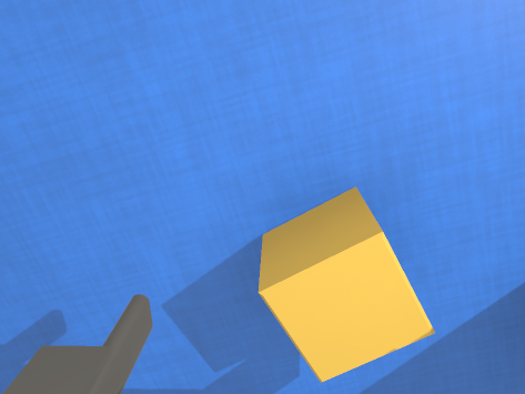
the block separation from fingertips: 0.9 centimeters.
end effector line-up move for the spot at column 243, row 118: Left by 3.1 centimeters; up by 4.5 centimeters.
TCP to the spot at column 243, row 118 along tool axis: 5.1 centimeters.
the spot at column 259, row 240 range from camera: 15.3 centimeters.
